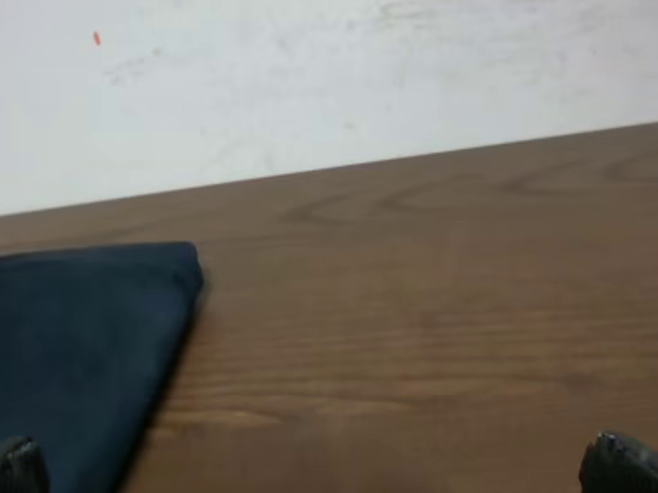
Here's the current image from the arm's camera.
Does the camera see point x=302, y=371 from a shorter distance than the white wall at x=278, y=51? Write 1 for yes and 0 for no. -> 1
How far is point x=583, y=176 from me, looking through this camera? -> Depth: 51.9 cm.
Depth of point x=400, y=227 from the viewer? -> 48.6 cm.
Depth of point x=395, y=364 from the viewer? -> It's roughly 34.8 cm from the lens.
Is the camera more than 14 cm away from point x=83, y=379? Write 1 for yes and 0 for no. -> 1
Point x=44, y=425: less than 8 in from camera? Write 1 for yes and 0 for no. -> 0
